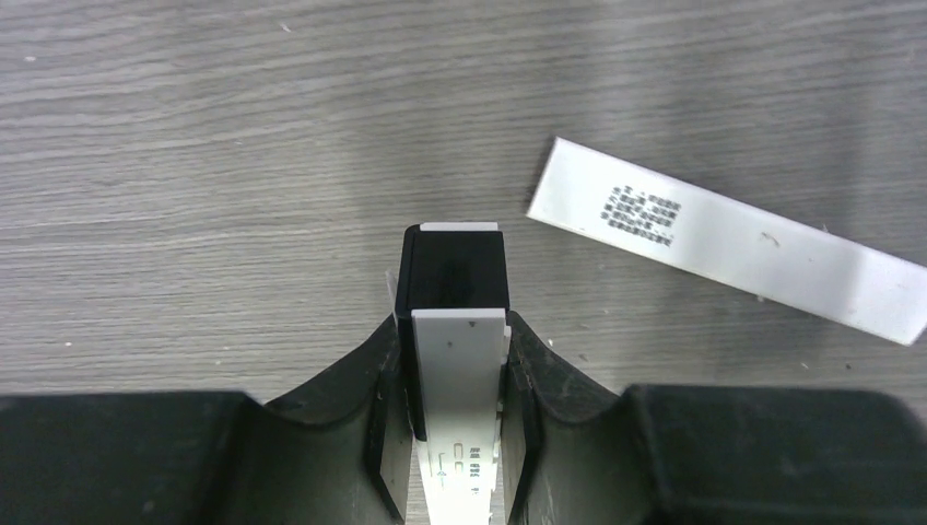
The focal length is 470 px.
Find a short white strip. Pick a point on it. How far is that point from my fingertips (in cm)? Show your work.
Where the fingertips would meet: at (453, 322), depth ≈ 14.9 cm
Short white strip: at (607, 199), depth ≈ 16.1 cm
Forward = object depth - fingertip depth = 16.1 - 14.9 = 1.2 cm
Right of the fingertips ≈ 5.2 cm
Down from the fingertips ≈ -4.0 cm
Straight-line distance = √(forward² + right² + down²) = √(1.2² + 5.2² + (-4.0)²) = 6.7 cm
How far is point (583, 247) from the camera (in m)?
0.17
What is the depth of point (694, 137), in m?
0.16
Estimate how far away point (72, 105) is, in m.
0.17
